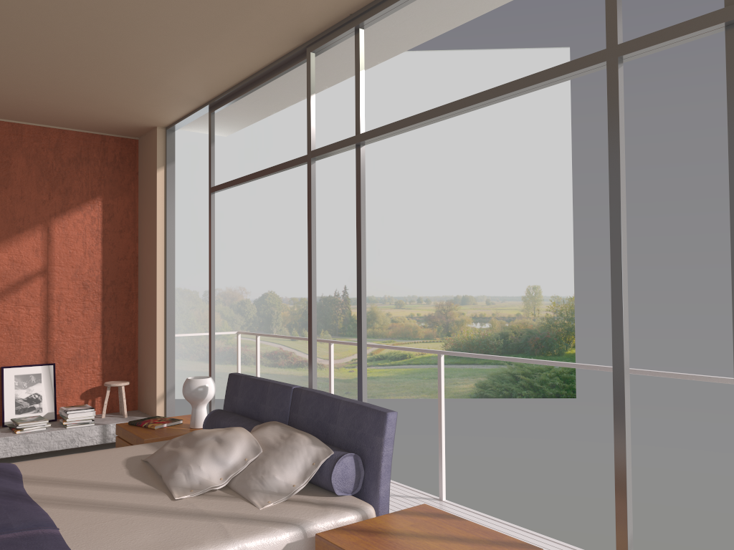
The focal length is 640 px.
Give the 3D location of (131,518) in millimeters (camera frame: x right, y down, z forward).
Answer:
(-959, 991, 2589)

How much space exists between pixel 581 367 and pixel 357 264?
1.40 m

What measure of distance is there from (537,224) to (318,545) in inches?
853

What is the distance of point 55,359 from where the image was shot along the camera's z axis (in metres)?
6.23

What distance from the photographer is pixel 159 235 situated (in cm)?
631

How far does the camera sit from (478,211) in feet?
75.6

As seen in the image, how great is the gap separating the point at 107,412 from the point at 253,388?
3346mm

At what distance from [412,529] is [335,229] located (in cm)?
2102

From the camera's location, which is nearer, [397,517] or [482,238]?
[397,517]

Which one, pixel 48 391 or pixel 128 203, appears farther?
pixel 128 203

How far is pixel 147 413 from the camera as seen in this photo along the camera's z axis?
6.46m

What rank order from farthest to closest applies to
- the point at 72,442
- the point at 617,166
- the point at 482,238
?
the point at 482,238
the point at 72,442
the point at 617,166

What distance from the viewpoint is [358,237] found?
383 cm

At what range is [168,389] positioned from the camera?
6292 millimetres

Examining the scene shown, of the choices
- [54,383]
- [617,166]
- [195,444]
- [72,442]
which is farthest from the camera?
[54,383]

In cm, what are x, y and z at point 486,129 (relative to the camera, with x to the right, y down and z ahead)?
(434, -528, 2312)

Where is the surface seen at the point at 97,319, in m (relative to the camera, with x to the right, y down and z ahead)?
(-2.75, 0.45, 6.48)

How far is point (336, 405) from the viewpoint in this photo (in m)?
3.19

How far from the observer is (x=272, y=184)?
76.8 ft

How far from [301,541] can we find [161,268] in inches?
172

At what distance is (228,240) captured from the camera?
23.4 metres

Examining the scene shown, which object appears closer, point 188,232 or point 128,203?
point 128,203

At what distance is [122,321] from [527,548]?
539cm
